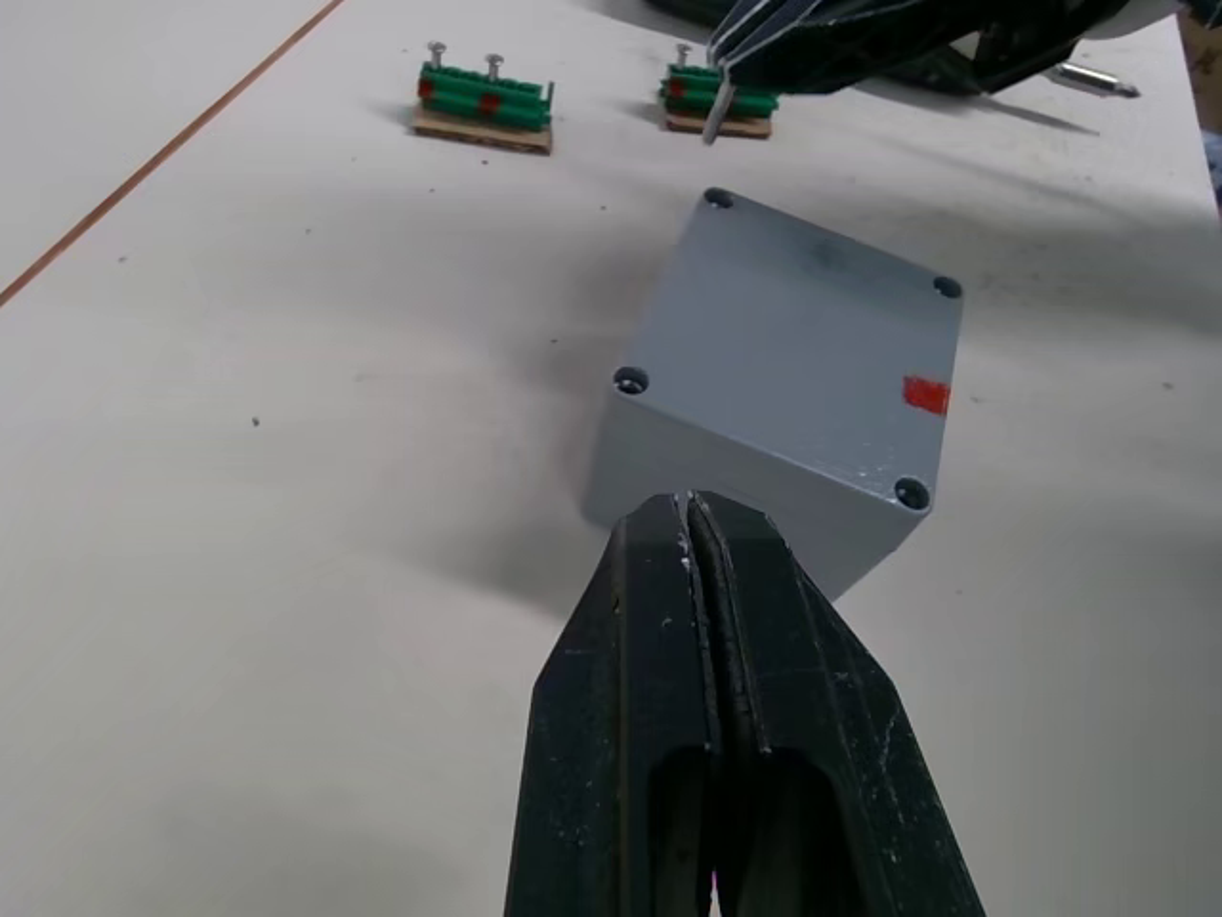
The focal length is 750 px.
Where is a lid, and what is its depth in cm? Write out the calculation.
Location: (812, 350)
Opposite edges: (657, 287), (948, 398)
Apparent size = sqrt((948 - 657)^2 + (398 - 287)^2) = 311 px
True size ≈ 6.9 cm
Distance from the camera = focal length * true size / apparent size = 750 * 6.9 / 311 = 16.6 cm
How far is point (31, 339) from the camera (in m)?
0.203
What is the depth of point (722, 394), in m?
0.154
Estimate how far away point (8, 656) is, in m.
0.158
